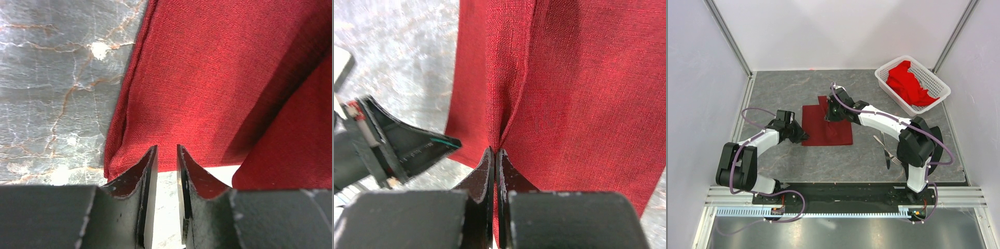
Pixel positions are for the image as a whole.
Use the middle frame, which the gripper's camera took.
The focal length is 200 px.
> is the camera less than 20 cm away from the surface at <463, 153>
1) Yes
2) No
2)
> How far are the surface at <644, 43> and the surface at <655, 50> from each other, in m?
0.011 m
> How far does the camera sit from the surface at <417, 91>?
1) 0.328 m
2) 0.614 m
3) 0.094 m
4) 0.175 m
1)
